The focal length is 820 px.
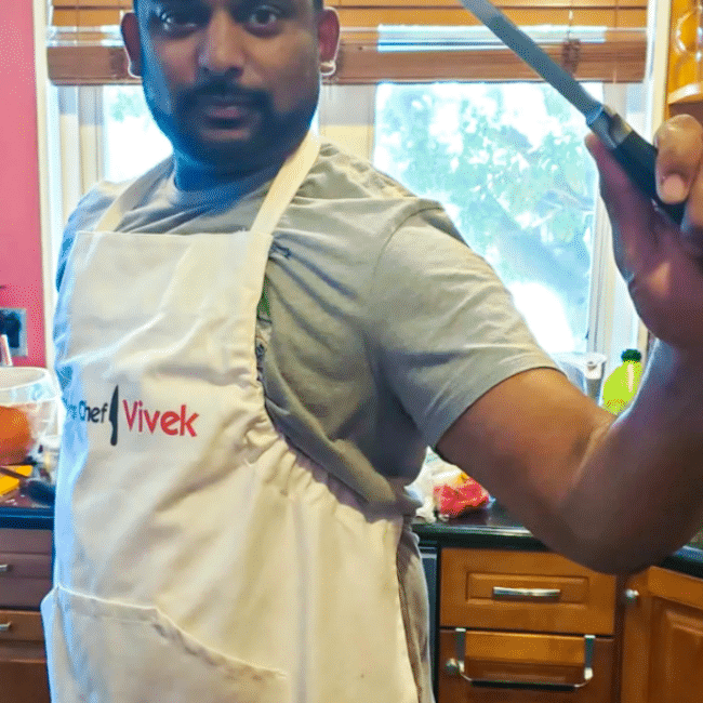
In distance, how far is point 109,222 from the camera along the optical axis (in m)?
0.93

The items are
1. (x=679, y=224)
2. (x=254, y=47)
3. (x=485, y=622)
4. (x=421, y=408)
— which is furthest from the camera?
(x=485, y=622)

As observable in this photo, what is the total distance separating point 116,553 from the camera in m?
0.76

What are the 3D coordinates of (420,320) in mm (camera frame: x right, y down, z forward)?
(52, -24, 624)

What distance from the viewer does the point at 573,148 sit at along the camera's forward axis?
6.55ft

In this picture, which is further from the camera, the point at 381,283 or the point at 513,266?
the point at 513,266

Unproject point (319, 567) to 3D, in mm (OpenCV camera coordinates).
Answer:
(-29, 189, 731)

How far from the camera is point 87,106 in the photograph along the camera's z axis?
2029 mm

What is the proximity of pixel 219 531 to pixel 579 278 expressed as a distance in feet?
5.03

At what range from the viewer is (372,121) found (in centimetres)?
201

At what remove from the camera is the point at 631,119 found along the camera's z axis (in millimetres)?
1960

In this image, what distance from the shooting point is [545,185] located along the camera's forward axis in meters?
2.02

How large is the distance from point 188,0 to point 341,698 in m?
0.66

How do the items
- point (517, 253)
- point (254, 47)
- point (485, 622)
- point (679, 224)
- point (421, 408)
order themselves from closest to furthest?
point (679, 224), point (421, 408), point (254, 47), point (485, 622), point (517, 253)

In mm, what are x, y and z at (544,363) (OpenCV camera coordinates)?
(135, 8, 581)

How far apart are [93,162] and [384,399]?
1.60 m

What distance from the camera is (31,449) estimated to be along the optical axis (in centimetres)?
175

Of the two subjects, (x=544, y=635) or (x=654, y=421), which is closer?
(x=654, y=421)

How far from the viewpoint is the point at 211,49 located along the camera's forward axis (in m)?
0.74

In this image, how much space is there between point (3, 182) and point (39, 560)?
3.18ft

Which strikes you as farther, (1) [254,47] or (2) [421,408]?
(1) [254,47]

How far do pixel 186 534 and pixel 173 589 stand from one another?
5cm

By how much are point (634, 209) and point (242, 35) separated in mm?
466
